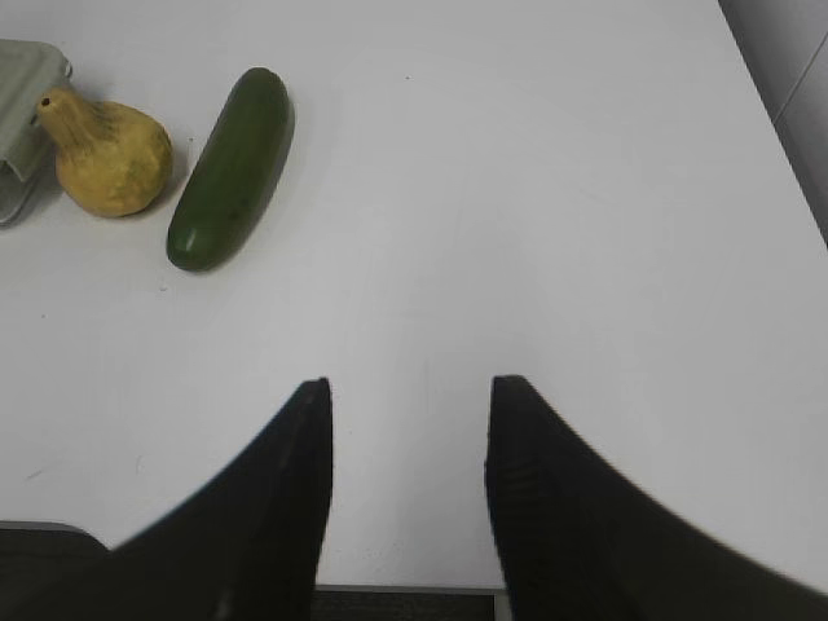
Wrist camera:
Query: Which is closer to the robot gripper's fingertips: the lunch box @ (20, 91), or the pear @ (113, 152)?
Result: the pear
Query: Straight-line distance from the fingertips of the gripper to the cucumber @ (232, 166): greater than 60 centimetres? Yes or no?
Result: no
